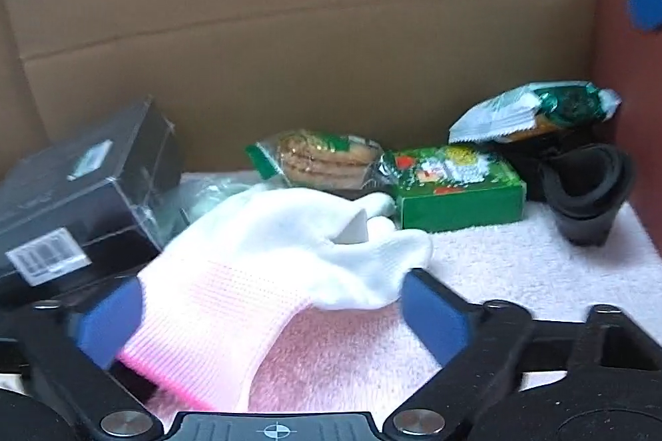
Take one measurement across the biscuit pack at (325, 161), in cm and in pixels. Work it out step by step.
Physical size ≈ 7.1 cm
Opposite edges: (246, 152), (371, 167)
Apparent size = sqrt((371 - 246)^2 + (167 - 152)^2) = 126 px
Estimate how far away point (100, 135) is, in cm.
25.0
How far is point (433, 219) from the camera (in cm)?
23.1
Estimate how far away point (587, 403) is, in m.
0.056
